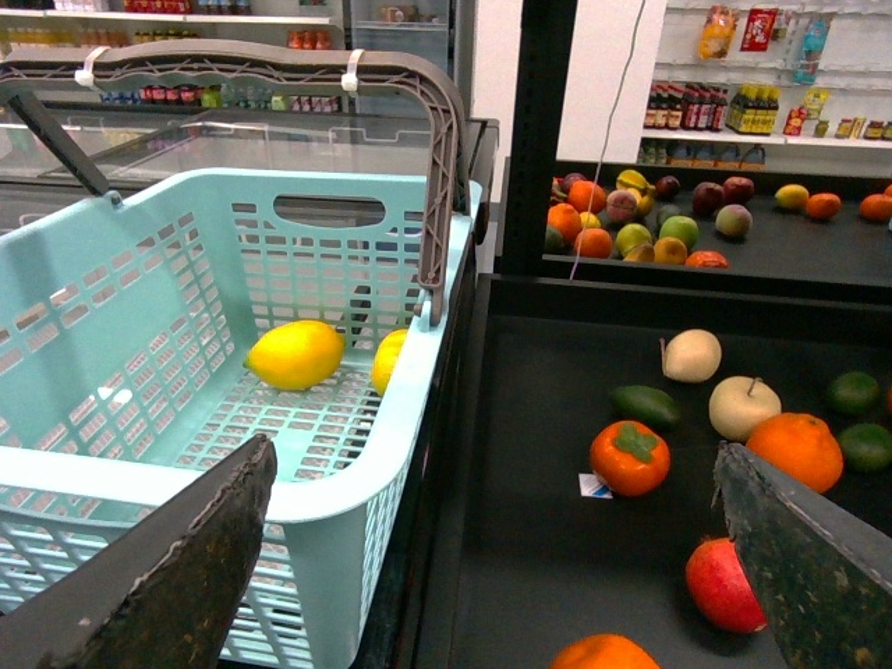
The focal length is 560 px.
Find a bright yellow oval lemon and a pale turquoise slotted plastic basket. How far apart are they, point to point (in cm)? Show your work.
Bright yellow oval lemon: pixel (296, 354), depth ≈ 49.5 cm
Pale turquoise slotted plastic basket: pixel (166, 279), depth ≈ 46.6 cm
Gap across the image ≈ 12.1 cm
Depth gap = 49.5 - 46.6 = 2.9 cm
Total distance = sqrt(gap across the image^2 + depth gap^2) = sqrt(12.1^2 + 2.9^2) = 12.4 cm
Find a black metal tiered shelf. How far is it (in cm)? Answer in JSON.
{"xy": [558, 556], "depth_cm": 56.7}
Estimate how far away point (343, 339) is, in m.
0.539
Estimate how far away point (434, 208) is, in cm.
27.1
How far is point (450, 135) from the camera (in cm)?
27.5
